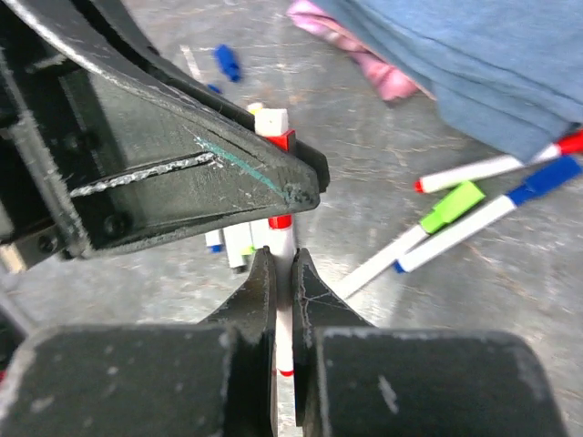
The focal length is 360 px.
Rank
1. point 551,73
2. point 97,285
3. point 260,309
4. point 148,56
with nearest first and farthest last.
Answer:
point 260,309, point 148,56, point 551,73, point 97,285

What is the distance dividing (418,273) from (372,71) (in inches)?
5.15

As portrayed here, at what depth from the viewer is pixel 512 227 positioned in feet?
0.622

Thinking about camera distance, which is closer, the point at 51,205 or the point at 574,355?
the point at 51,205

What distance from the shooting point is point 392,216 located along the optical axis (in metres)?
0.221

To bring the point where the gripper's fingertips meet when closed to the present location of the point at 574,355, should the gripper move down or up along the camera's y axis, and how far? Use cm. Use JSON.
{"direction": "down", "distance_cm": 4.9}

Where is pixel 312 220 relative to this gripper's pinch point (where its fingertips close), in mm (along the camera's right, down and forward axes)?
(17, -16, 96)

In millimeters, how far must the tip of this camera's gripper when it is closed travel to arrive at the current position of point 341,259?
90

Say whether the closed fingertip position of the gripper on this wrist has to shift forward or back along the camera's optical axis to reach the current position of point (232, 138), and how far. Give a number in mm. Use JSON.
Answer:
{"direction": "back", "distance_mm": 43}

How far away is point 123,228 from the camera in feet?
0.411

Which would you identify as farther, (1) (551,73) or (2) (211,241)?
(2) (211,241)

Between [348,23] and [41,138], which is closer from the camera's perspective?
[41,138]

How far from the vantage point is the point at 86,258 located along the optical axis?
11.8 cm

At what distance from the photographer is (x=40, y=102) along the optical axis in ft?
0.345

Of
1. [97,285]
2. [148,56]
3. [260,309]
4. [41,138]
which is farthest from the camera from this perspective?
[97,285]

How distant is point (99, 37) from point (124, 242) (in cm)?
6.5

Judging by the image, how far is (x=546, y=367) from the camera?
0.176 metres

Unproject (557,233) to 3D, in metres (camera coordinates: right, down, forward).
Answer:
(0.136, 0.007, 0.180)

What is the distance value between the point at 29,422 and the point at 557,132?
0.695ft

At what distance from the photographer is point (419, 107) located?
0.220 metres

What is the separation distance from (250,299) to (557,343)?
6.72 inches

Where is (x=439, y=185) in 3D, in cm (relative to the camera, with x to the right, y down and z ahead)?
(8.4, -2.0, 20.2)

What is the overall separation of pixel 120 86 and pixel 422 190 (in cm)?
16.6

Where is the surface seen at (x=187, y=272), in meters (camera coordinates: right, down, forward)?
(-0.086, 0.044, 0.293)

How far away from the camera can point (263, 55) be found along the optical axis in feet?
0.929

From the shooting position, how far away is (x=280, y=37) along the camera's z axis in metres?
0.278

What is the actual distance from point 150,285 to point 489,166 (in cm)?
27.5
